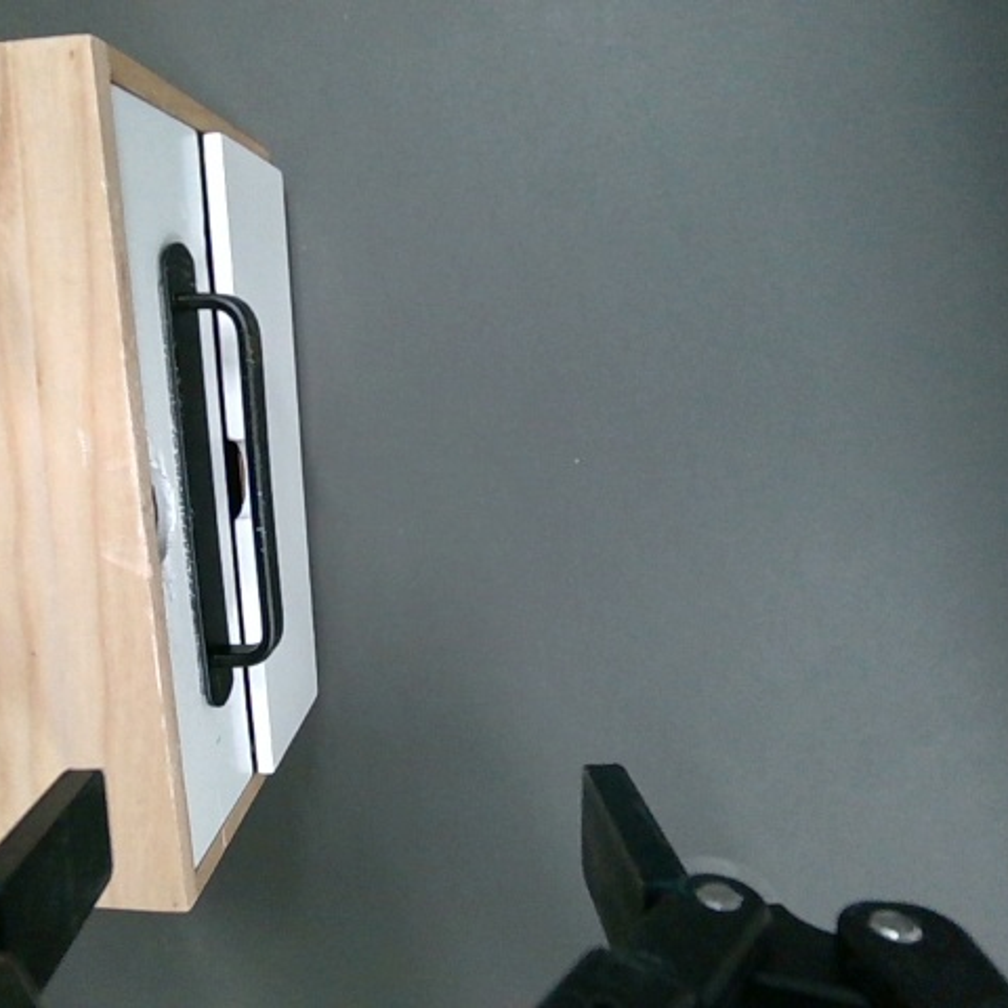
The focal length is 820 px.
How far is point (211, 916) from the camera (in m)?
0.599
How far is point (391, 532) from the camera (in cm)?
51.7
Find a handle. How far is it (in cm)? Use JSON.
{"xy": [227, 656], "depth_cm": 37.1}
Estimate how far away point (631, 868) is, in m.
0.118
